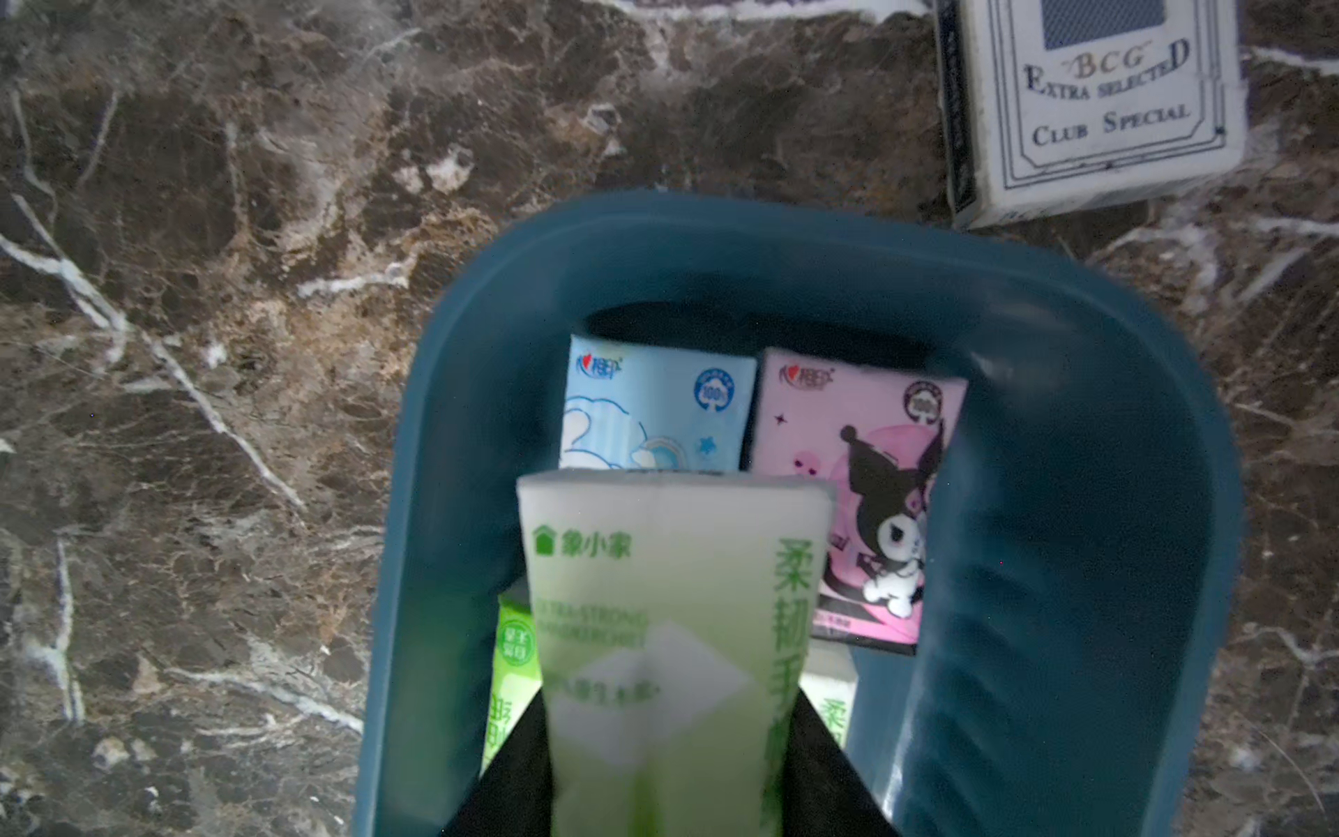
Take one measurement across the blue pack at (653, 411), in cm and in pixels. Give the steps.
Actual size: about 5.1 cm
Edges: (565, 400), (746, 423)
Apparent size = sqrt((746 - 565)^2 + (423 - 400)^2) = 182 px
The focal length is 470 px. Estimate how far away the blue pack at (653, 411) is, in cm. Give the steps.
Depth = focal length * actual size / apparent size = 470 * 5.1 / 182 = 13.2 cm
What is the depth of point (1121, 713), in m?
0.108
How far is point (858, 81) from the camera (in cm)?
14.9
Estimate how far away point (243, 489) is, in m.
0.178
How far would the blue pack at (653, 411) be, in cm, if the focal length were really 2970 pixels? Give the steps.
Depth = focal length * actual size / apparent size = 2970 * 5.1 / 182 = 83.2 cm
